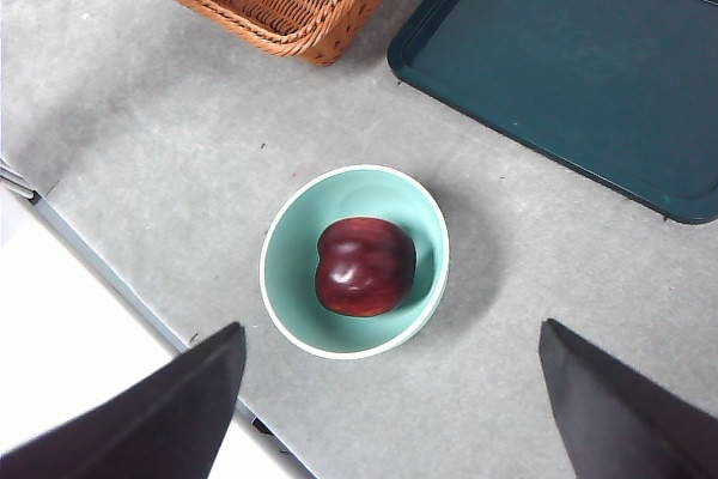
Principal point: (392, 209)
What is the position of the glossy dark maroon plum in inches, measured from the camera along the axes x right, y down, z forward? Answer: [-0.6, 1.4, 12.5]
